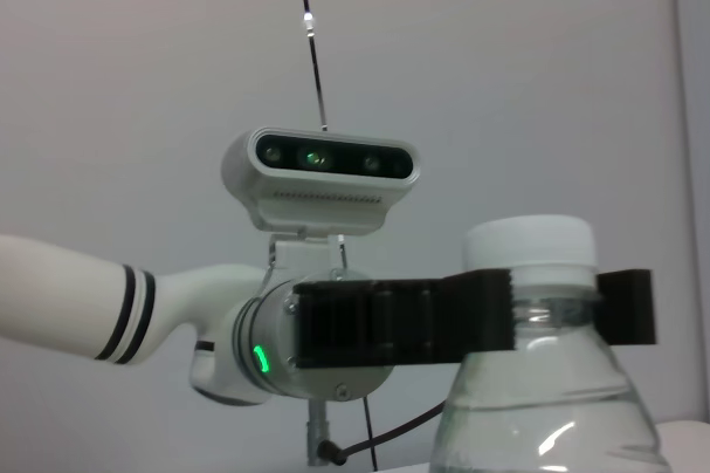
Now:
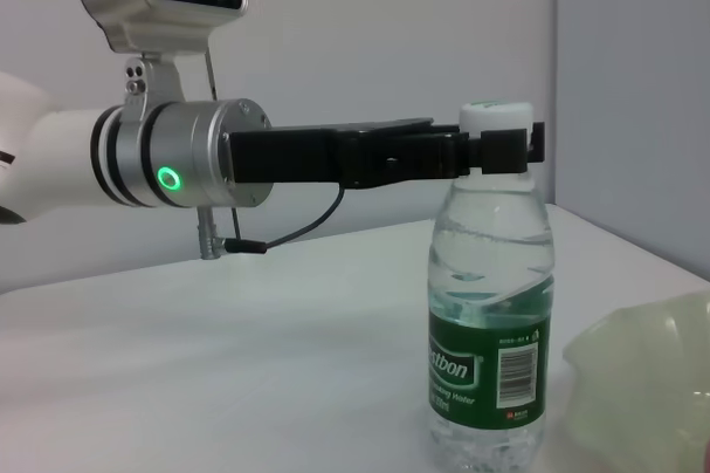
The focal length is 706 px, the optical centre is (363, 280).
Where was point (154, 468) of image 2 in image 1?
out of view
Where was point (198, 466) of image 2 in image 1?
out of view
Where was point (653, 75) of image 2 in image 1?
out of view
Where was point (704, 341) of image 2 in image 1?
out of view
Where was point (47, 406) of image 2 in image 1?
out of view
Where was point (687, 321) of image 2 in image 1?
out of view
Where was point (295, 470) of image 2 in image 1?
out of view
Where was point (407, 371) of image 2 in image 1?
out of view
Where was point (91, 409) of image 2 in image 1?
out of view
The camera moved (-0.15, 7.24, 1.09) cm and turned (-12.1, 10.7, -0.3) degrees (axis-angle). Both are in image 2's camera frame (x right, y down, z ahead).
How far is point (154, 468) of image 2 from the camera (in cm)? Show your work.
Match in image 1: out of view, so can't triangulate
Depth by eye ≈ 41.2 cm
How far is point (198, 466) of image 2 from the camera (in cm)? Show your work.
Match in image 1: out of view, so can't triangulate
Depth by eye ≈ 41.2 cm
